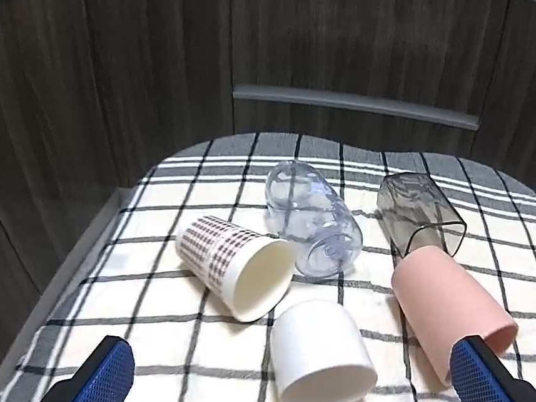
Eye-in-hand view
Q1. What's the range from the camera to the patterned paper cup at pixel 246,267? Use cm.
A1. approx. 28.8 centimetres

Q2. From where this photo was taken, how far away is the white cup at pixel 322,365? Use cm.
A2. approx. 22.3 centimetres

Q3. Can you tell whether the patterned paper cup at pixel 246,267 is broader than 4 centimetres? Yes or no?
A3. yes

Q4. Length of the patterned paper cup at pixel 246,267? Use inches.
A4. approx. 4.0 inches

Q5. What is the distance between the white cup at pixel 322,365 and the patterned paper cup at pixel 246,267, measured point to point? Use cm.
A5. approx. 10.0 centimetres

